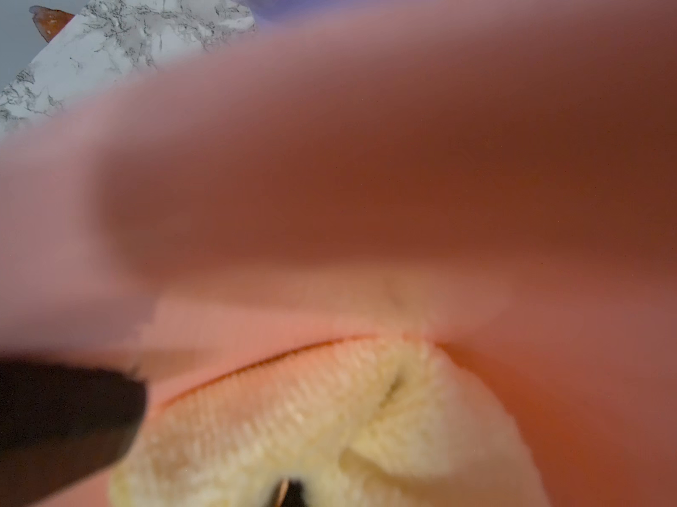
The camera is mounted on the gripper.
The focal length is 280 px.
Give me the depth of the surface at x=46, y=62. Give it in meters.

Estimated at 0.325 m.

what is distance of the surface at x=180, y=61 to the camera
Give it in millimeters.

The depth is 281 mm.

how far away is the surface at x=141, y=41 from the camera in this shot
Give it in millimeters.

The depth is 304 mm.

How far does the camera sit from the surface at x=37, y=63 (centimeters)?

32.7 cm from the camera.

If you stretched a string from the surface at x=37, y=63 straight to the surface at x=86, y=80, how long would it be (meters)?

They're about 0.093 m apart.

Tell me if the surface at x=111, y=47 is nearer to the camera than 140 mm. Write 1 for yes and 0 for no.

0

